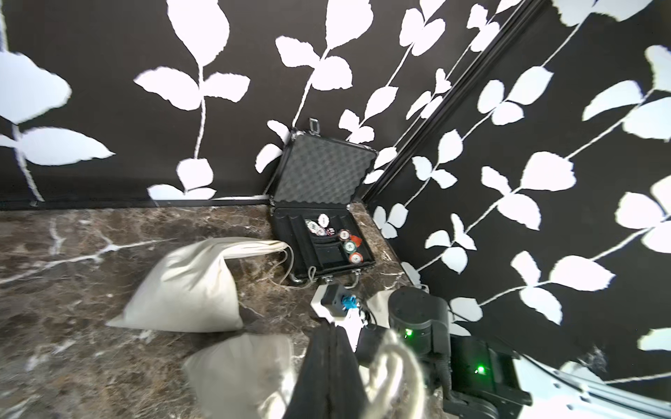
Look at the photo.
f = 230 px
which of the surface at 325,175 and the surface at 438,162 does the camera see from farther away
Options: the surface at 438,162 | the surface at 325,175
the surface at 438,162

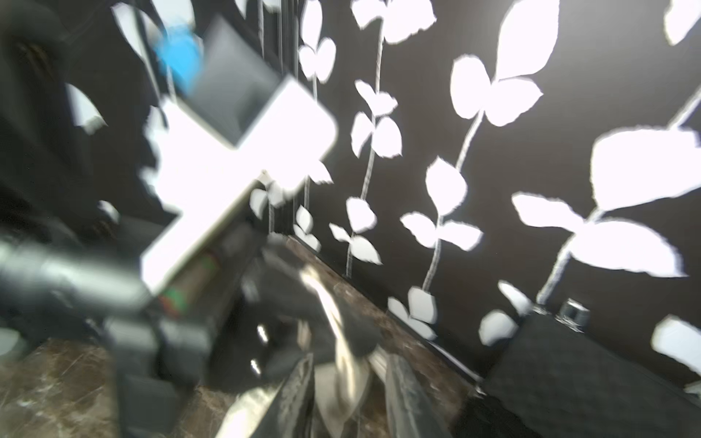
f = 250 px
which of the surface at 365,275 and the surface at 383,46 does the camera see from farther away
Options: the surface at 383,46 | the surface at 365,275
the surface at 365,275

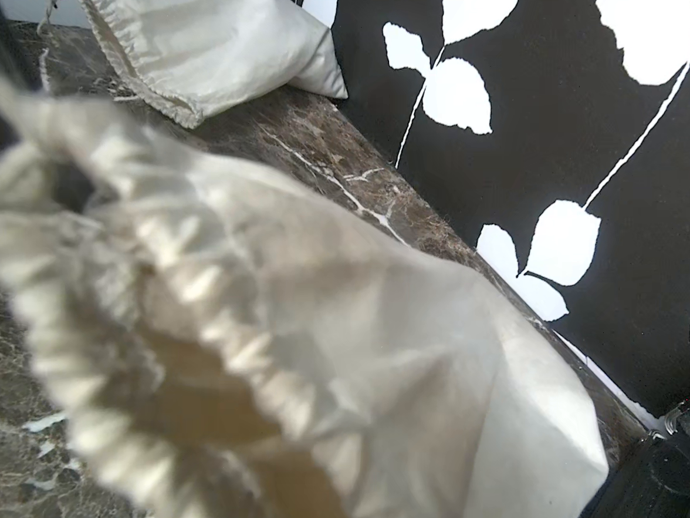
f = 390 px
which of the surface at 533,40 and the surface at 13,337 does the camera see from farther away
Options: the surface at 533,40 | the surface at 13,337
the surface at 533,40

